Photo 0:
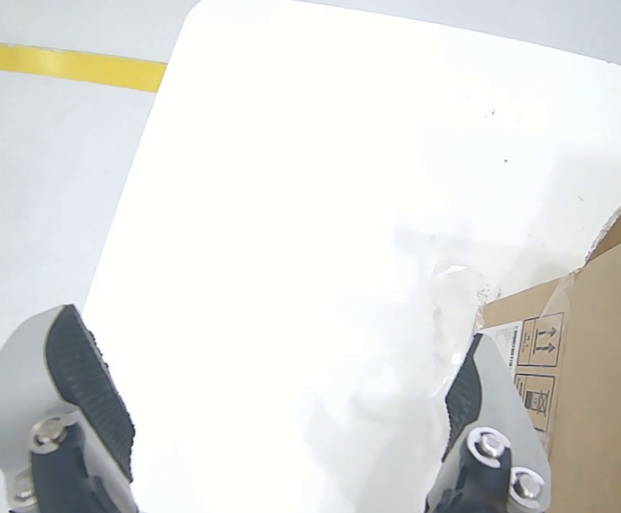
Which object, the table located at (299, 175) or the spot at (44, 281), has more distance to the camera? spot at (44, 281)
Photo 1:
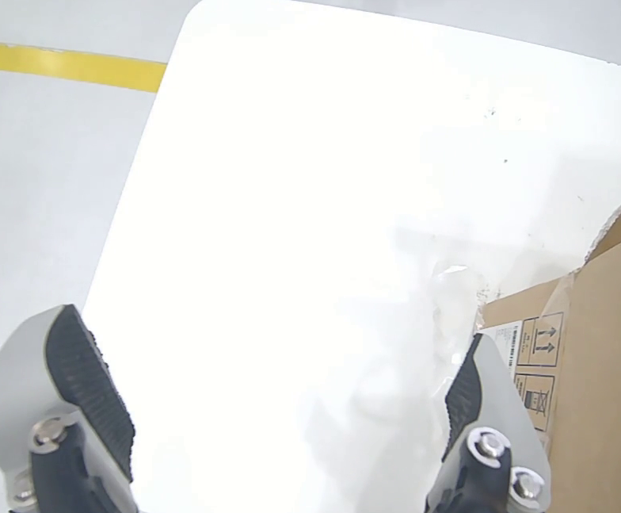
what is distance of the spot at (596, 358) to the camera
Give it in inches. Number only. 7
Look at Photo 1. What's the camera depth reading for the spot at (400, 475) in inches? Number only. 13
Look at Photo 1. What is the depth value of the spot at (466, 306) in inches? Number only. 15
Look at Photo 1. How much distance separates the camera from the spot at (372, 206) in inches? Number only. 16
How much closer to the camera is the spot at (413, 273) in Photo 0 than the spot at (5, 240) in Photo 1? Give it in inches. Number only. 27
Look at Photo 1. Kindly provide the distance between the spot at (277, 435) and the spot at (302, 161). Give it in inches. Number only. 11
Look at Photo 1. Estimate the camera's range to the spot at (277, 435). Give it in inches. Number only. 14
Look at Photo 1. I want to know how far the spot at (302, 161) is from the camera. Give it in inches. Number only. 17
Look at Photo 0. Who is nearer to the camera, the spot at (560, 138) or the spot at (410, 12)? spot at (560, 138)
